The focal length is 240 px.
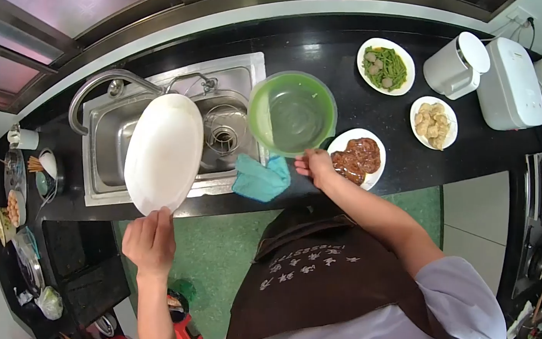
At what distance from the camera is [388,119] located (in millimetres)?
672

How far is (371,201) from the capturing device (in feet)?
1.403

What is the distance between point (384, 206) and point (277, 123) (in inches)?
16.03

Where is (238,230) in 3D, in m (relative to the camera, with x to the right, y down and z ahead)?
(-0.209, 0.393, 1.486)

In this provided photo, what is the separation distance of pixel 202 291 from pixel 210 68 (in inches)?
55.84

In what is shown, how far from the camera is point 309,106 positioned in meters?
0.692

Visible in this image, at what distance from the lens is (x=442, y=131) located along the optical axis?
0.589 m

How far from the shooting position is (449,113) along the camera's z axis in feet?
2.056

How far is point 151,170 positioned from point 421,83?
85.1 centimetres

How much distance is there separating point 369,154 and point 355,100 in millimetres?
182

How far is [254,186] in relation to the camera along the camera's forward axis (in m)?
0.679

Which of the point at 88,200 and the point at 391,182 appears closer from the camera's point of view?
the point at 391,182

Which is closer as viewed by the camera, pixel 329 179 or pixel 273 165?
pixel 329 179

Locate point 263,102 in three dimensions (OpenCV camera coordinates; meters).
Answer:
(-0.024, -0.199, 0.687)

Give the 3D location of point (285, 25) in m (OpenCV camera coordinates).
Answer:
(0.045, -0.466, 0.664)

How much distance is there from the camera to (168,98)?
364 mm

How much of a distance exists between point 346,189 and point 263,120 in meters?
0.338

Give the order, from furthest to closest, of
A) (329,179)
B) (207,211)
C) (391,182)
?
(207,211) > (391,182) > (329,179)

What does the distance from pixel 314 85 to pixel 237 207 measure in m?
0.452

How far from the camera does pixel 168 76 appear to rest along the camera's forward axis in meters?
0.714

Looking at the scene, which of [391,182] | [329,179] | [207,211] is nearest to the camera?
[329,179]

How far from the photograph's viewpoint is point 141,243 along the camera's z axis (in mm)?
279
